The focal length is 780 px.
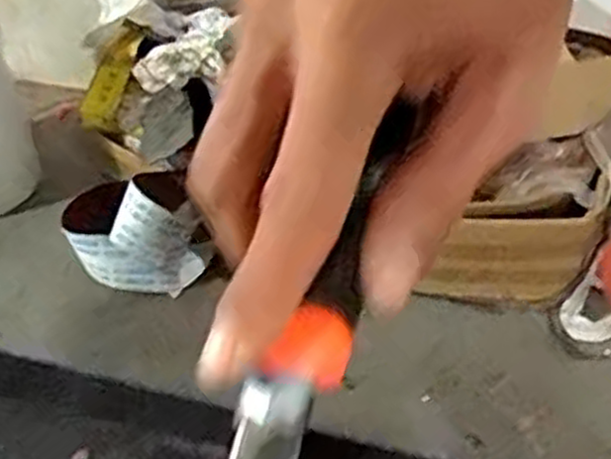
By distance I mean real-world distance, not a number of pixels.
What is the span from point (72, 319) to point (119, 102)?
436mm

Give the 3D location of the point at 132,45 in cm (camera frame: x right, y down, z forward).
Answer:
(-35.9, -37.1, 163.3)

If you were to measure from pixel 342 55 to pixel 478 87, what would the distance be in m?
0.038

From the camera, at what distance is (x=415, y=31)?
184mm

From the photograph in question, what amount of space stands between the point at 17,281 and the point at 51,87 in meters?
0.467

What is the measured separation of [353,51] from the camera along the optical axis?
179 mm

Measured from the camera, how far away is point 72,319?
140.8 cm

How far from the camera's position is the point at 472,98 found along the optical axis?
196 millimetres

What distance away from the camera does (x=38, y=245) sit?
163.4cm

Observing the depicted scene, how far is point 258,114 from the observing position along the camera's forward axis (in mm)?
199

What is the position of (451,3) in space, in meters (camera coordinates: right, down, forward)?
(0.033, -0.051, 0.186)

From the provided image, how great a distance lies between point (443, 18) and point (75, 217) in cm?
129.3

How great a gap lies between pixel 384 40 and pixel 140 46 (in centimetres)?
153.8

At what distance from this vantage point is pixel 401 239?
195 millimetres

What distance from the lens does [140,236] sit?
4.365 feet

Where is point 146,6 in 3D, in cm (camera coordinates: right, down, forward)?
(-33.1, -44.9, 164.5)

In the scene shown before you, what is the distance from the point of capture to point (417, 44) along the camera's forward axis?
0.185 m

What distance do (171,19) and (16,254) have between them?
0.591m
